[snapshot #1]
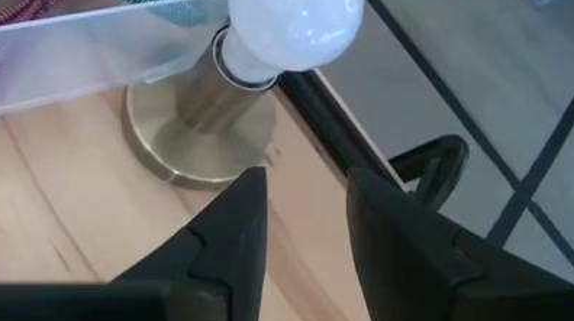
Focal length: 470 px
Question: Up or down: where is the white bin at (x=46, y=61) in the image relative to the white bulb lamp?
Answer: up

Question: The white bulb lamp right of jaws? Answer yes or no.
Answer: no

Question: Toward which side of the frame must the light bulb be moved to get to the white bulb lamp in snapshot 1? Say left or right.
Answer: left

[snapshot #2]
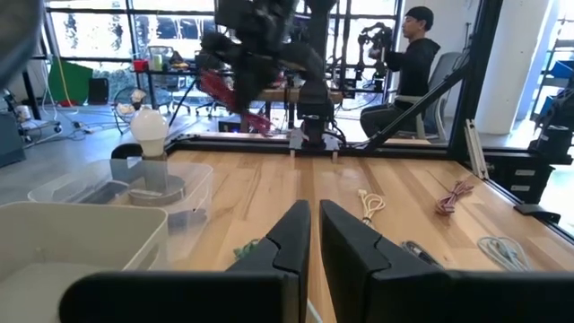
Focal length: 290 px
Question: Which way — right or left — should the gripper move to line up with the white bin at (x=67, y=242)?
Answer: left

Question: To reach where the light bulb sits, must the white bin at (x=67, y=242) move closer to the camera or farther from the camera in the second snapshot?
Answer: farther

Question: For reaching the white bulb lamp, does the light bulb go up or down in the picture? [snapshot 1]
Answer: down

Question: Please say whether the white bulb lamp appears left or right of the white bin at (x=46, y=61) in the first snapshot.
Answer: right

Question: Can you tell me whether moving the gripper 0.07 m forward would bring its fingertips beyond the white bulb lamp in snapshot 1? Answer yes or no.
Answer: no

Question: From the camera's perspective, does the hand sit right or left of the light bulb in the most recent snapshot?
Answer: right

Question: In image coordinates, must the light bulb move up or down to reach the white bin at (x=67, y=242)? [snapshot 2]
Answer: down

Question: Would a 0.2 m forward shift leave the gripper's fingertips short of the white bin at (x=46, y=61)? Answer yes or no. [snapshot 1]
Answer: no

